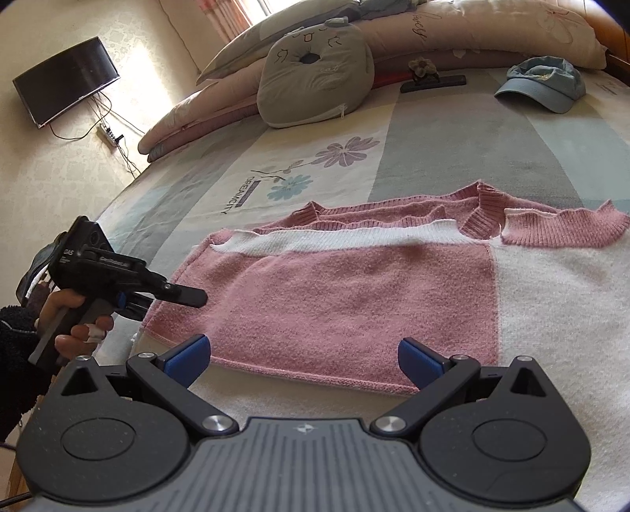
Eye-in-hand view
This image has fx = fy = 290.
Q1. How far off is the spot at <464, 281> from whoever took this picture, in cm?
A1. 17.7 centimeters

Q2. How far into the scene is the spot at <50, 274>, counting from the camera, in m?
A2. 0.228 meters

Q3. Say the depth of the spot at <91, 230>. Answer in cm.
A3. 27.4 centimeters

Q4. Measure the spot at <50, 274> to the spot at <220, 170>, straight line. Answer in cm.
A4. 46.4 centimeters

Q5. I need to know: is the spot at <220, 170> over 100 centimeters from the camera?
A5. Nope

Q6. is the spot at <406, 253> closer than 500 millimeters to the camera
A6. Yep

